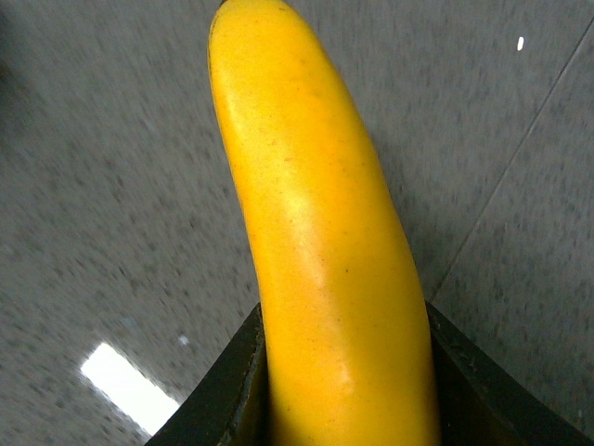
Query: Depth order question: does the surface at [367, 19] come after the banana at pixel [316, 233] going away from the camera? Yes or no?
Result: Yes
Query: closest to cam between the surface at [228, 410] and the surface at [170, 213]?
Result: The surface at [228, 410]
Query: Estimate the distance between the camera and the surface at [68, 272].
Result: Around 16.0 centimetres
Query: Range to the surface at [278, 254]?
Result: Around 7.3 centimetres
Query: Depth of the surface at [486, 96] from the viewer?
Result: Around 18.0 centimetres
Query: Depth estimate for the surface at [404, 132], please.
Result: Around 17.6 centimetres
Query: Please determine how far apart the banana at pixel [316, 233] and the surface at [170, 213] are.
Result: Around 11.4 centimetres
